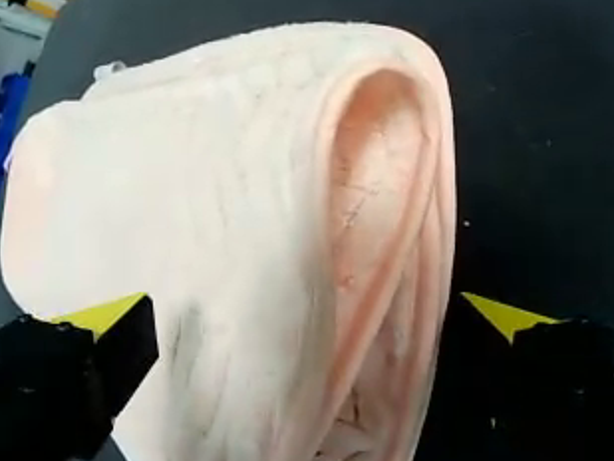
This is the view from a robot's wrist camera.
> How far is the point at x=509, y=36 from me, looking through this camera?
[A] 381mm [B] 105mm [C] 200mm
B
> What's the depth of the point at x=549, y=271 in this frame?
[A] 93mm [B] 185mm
A
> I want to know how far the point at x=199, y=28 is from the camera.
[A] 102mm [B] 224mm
B
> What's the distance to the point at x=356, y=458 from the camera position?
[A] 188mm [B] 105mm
B
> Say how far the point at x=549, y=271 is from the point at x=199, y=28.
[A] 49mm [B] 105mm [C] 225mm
C
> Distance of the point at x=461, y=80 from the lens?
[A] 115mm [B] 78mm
A
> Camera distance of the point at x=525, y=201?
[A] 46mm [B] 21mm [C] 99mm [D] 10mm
C
